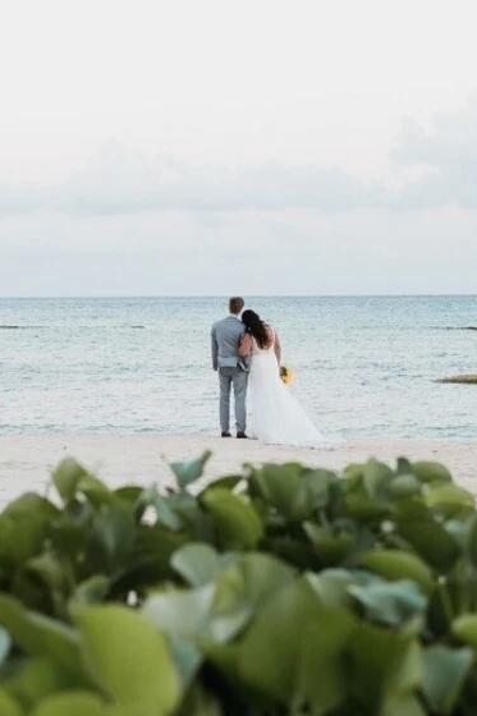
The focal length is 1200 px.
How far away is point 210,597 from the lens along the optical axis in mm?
1338

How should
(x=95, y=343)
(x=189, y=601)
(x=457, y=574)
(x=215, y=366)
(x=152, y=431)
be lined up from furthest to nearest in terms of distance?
1. (x=95, y=343)
2. (x=152, y=431)
3. (x=215, y=366)
4. (x=457, y=574)
5. (x=189, y=601)

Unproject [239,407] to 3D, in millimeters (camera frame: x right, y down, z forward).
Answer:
(18, 688, 16749)

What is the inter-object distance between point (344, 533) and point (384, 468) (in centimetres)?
44

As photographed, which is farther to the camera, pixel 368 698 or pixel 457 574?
pixel 457 574

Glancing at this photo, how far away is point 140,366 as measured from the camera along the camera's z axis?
5279 centimetres

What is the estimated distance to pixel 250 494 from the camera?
7.17 ft

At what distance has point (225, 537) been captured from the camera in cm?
189

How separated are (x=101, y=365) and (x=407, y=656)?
175ft

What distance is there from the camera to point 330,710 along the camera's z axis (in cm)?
122

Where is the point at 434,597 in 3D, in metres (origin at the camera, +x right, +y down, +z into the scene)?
(0.25, 0.30, 1.52)

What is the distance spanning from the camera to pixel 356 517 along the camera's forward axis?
2022mm

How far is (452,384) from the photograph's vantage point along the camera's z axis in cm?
4124

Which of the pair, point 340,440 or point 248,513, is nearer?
point 248,513

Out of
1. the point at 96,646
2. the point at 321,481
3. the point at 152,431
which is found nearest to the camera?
the point at 96,646

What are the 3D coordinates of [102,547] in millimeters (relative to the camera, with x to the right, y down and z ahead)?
(-199, 279, 1770)

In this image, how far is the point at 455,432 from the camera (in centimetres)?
2559

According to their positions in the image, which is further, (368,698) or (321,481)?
(321,481)

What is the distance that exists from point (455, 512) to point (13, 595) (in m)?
0.77

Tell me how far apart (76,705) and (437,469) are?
1557 mm

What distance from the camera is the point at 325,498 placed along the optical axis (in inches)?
82.5

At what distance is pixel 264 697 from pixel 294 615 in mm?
93

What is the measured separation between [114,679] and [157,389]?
3918 centimetres
